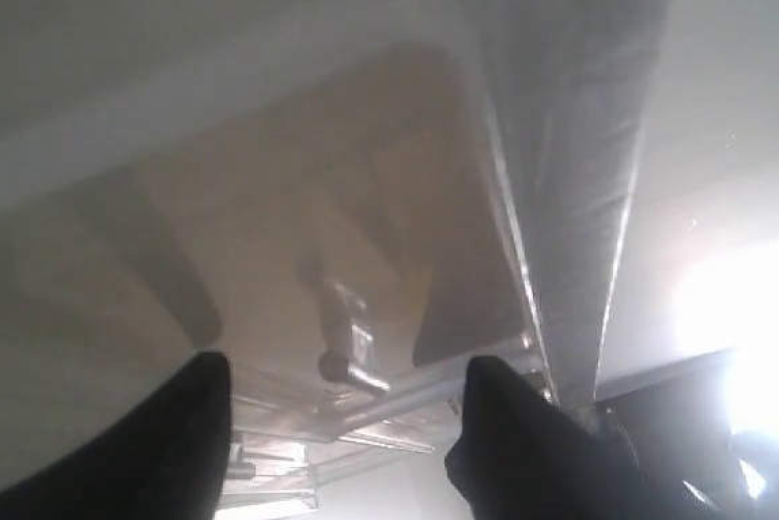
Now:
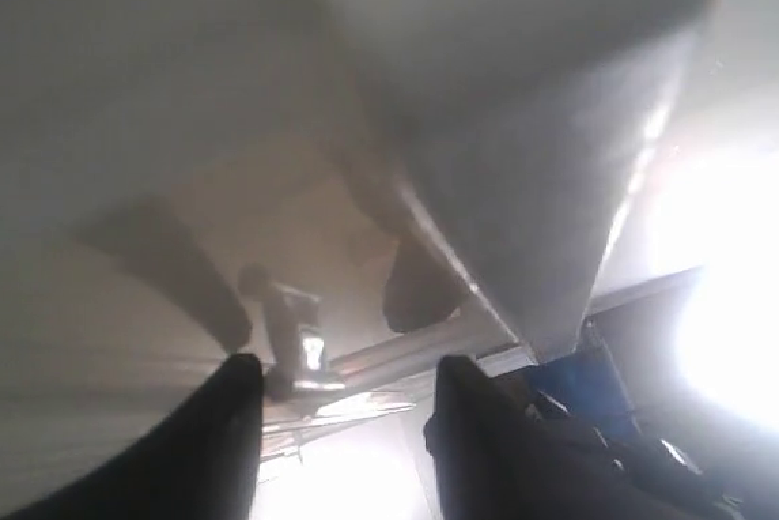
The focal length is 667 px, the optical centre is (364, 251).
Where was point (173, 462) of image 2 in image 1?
on the gripper
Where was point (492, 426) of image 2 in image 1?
on the gripper
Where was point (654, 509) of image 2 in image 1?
on the gripper
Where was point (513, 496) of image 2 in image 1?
on the gripper
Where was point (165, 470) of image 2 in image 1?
on the gripper
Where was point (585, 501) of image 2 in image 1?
on the gripper
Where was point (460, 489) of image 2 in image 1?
on the gripper
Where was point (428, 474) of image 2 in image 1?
out of view
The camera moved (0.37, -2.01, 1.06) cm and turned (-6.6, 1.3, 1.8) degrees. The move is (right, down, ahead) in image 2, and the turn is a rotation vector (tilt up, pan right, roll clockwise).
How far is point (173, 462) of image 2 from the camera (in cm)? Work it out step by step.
Match in image 1: it moves with the camera, so can't triangulate
Estimated depth ≈ 7.8 cm
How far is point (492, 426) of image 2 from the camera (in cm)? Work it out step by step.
Match in image 1: it moves with the camera, so can't triangulate
Estimated depth ≈ 9.0 cm
